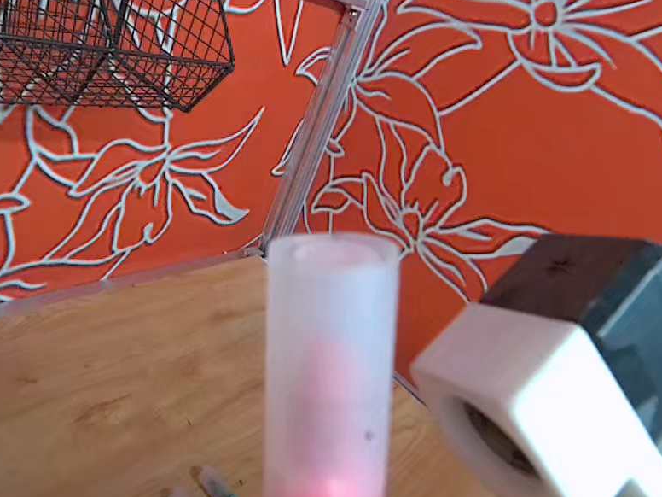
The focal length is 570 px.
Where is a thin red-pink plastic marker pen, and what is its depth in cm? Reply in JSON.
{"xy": [331, 275], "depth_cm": 6.8}
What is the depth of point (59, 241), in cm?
64.9
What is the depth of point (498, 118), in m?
0.727
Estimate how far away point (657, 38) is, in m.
0.614
